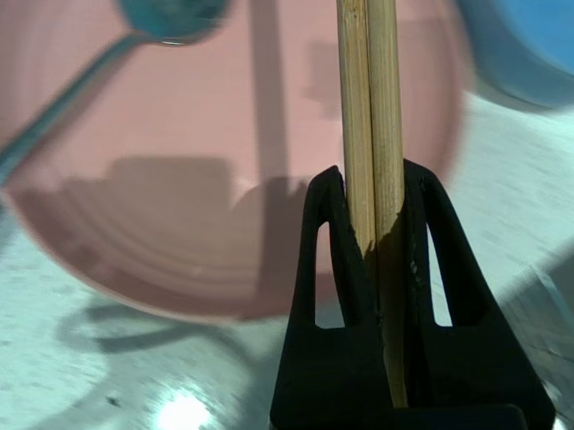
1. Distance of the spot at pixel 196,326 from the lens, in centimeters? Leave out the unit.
22.5
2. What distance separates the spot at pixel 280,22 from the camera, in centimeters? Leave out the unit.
23.3
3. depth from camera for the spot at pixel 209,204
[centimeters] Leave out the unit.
22.5
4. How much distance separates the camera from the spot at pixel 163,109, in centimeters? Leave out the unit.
23.1
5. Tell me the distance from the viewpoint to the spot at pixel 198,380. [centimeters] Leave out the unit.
22.5
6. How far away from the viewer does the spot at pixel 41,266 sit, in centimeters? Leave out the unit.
23.4
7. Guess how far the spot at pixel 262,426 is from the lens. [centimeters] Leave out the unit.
21.8
